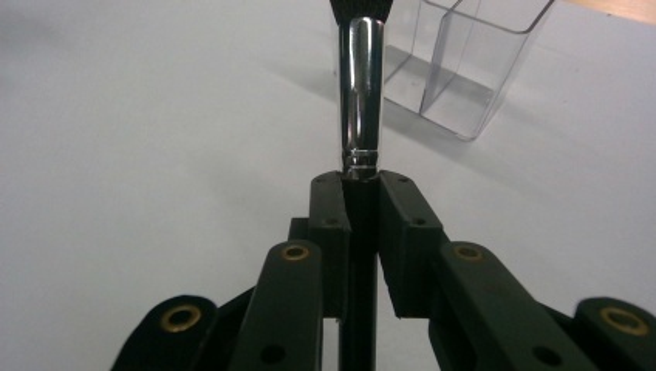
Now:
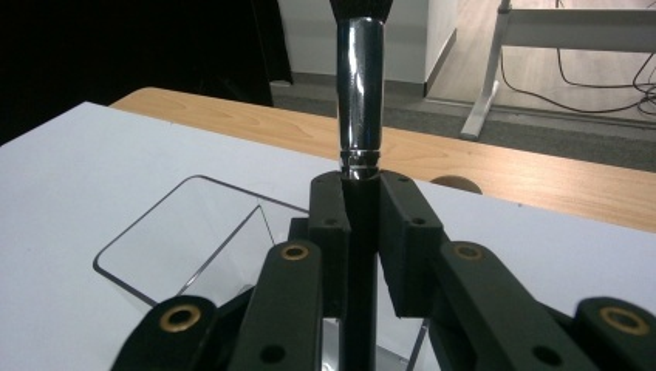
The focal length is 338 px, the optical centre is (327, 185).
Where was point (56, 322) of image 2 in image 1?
[224, 46]
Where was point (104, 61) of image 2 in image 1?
out of view
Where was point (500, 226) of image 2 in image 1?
[586, 27]
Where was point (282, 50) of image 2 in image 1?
out of view
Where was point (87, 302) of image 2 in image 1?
[244, 37]
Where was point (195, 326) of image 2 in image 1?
on the gripper
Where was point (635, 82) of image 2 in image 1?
out of view
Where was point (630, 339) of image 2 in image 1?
on the gripper
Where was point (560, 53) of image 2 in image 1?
out of view
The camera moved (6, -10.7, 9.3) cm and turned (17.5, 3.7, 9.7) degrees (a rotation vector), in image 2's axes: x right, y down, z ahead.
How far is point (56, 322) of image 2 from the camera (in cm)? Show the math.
In image 1: (224, 46)
Lens distortion: small
Corrected for the turn = (224, 46) rotated by (-17.5, -3.7, -9.7) degrees = (195, 174)
Parallax in y = 174 - 322 = -148 px
Pixels from centre = 174 - 185 = -11 px
Depth = (focal length * move down - pixels from centre * move ahead) / parallax = (338 * (-10.7) - (-11) * 9.3) / (-148) = (-3616.6 - (-102.3)) / (-148) = -3514.3 / (-148) = 23.7 cm
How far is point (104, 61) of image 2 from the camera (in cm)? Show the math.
In image 1: out of view, so can't triangulate
Depth: about 97.6 cm
